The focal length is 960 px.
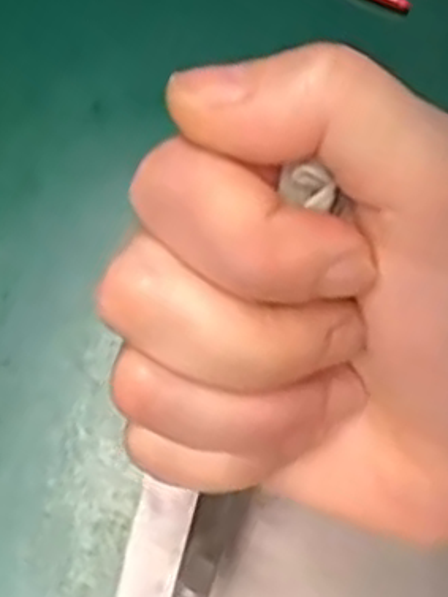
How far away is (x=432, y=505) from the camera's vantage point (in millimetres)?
181

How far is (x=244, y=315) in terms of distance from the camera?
0.16 m

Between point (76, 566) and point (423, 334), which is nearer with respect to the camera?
point (423, 334)

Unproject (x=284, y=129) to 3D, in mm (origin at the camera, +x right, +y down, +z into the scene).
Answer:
(9, -26, 147)

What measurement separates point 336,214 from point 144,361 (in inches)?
1.61

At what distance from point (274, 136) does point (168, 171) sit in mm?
18

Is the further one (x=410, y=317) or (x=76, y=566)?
(x=76, y=566)

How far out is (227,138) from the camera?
0.15m

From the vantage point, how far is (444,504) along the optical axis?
0.18 meters

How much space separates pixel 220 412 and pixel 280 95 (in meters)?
0.06

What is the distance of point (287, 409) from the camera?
0.558 ft

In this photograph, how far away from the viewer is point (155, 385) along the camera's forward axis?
166 mm

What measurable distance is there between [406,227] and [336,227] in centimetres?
1.1

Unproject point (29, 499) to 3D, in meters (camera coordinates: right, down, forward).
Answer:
(-0.050, 0.051, 0.249)

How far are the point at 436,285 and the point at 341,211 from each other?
0.065ft

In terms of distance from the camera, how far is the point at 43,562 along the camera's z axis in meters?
0.25

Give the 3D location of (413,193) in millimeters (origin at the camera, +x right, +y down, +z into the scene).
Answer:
(29, -16, 149)

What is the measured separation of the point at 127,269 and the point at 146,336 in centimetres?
1.2

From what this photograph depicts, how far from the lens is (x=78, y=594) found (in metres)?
0.24

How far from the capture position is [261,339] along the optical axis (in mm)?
159
